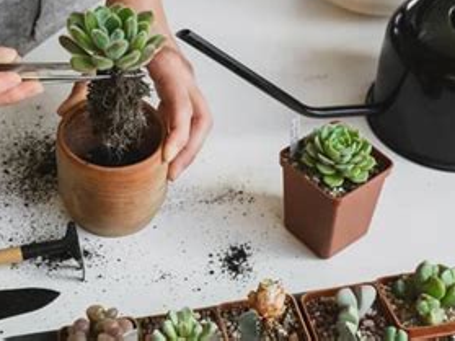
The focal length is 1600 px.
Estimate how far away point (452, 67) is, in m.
1.273
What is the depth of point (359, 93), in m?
1.402
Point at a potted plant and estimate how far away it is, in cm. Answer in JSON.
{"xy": [111, 124], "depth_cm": 122.0}
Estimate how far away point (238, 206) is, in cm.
130.2
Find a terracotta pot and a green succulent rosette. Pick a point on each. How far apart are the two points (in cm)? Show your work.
Terracotta pot: at (110, 183), depth ~ 122.1 cm
Green succulent rosette: at (111, 39), depth ~ 117.0 cm
Difference in the image plane ~ 10.8 cm
Depth difference = 122.1 - 117.0 = 5.1 cm
Distance = sqrt(difference in the image plane**2 + depth difference**2) = sqrt(10.8**2 + 5.1**2) = 11.9 cm
